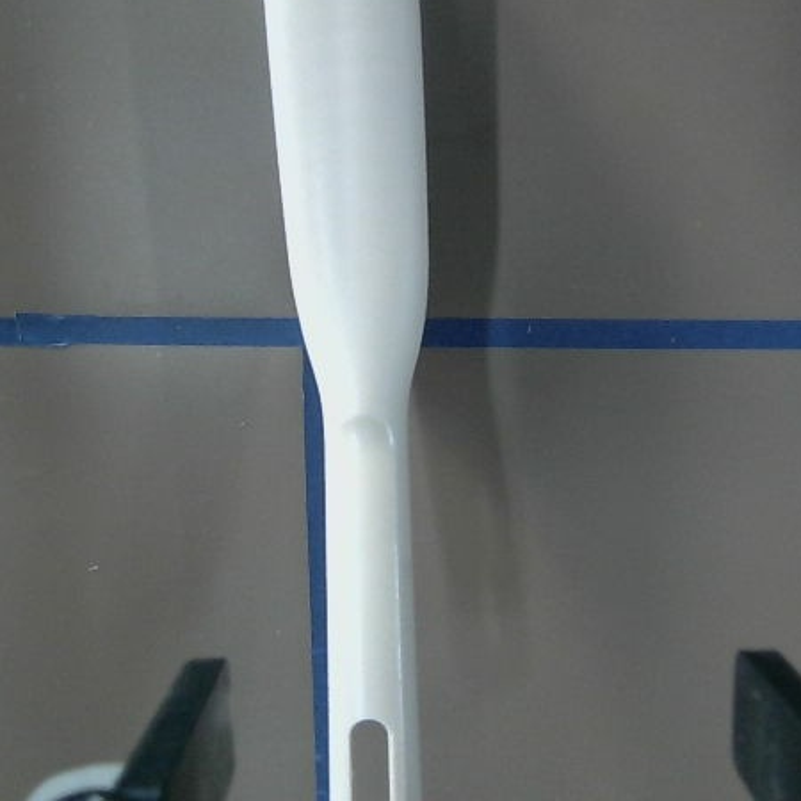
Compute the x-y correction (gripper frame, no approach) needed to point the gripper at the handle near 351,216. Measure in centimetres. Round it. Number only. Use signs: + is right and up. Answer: -3, 9
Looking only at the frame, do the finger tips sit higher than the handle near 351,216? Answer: no
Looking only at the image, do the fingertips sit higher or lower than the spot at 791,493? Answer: lower
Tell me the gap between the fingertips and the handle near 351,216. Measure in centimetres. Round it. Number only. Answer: 12
